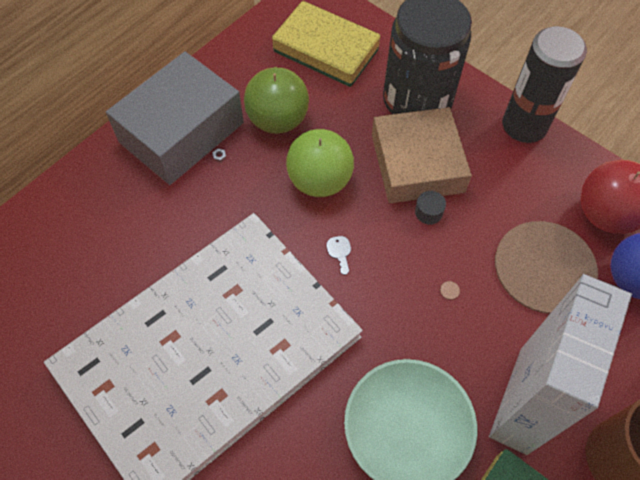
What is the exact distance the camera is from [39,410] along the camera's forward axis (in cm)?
63.7

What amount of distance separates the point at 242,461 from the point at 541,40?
49.4 centimetres

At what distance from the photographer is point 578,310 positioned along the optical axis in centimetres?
49.7

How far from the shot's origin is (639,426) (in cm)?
63.0

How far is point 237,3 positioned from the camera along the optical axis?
41.79 inches

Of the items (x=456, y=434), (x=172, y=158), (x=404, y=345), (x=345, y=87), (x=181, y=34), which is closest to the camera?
(x=456, y=434)

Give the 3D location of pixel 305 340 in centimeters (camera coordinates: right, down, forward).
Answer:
(-1.4, 9.5, 64.9)

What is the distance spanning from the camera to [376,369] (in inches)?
24.88

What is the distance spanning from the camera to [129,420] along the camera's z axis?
2.011 ft

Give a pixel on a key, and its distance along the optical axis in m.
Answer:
(339, 251), 0.712 m

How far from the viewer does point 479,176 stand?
76.0 centimetres

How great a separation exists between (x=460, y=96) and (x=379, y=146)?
0.454 ft

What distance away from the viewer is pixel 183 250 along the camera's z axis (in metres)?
0.715

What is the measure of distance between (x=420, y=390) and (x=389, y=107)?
12.91 inches

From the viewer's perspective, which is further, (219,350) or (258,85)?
(258,85)

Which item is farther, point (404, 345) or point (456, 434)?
point (404, 345)

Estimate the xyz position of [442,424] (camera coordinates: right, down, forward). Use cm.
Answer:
(11.3, 17.0, 62.9)

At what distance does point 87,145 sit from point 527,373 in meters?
0.530
